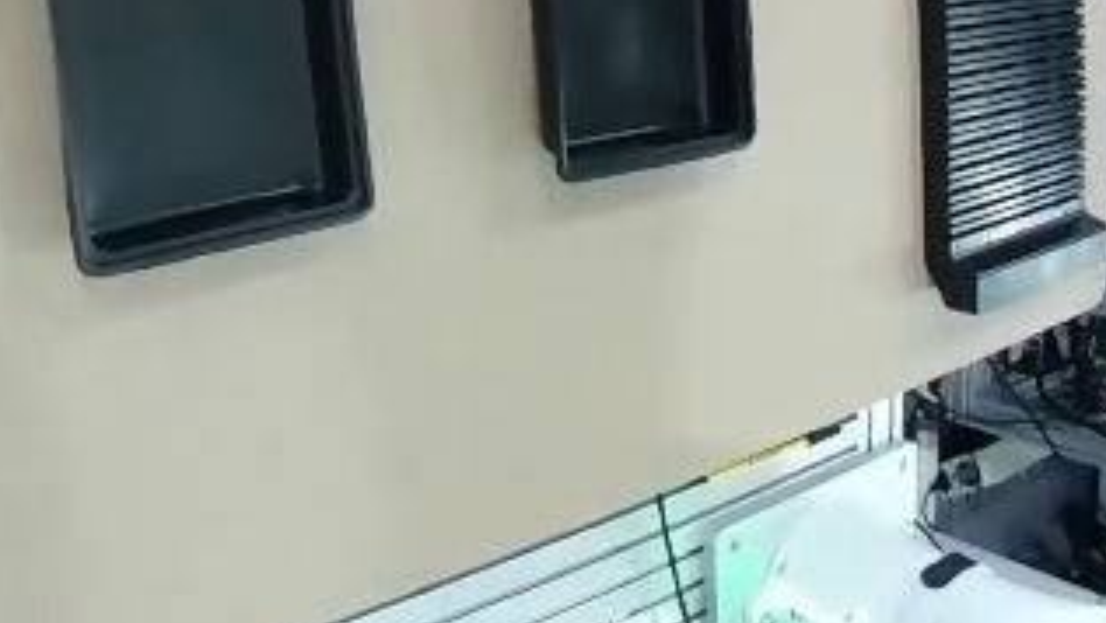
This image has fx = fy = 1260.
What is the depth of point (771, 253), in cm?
75.6
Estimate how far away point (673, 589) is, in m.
0.961
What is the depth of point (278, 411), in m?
0.597
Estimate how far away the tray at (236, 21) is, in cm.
55.2
